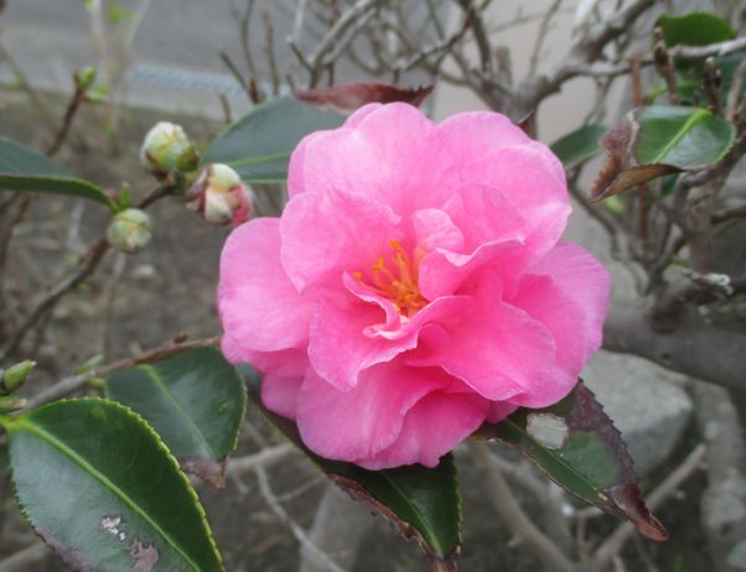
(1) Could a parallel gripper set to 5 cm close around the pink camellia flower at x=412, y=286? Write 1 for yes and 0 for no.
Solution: 0
